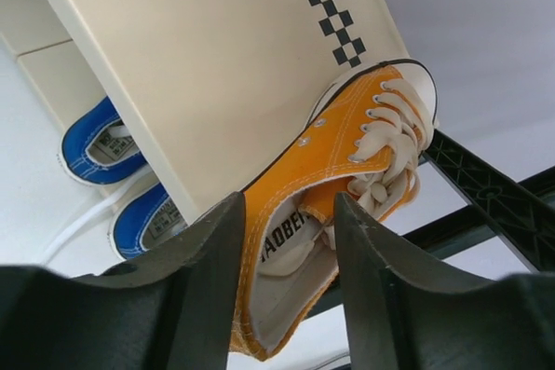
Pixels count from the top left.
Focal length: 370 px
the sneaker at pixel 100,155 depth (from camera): 28.7 cm
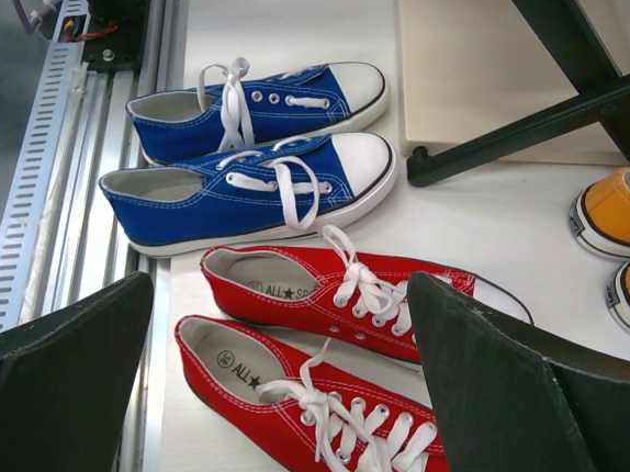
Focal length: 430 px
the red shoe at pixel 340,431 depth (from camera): 27.1 cm
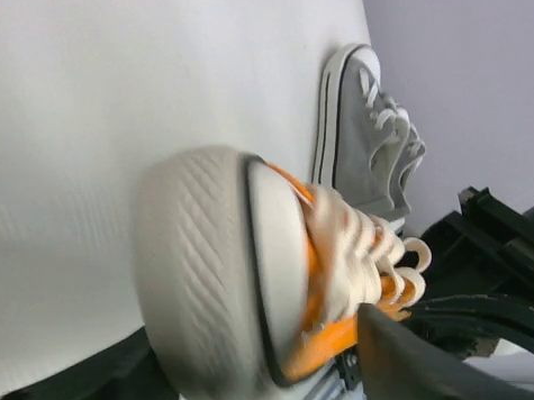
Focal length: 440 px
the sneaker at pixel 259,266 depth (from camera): 10.4 cm
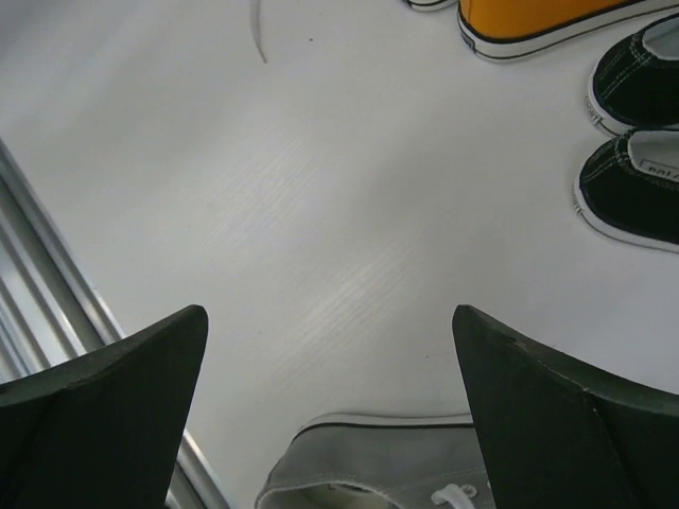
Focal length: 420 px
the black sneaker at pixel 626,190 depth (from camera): 22.8 cm
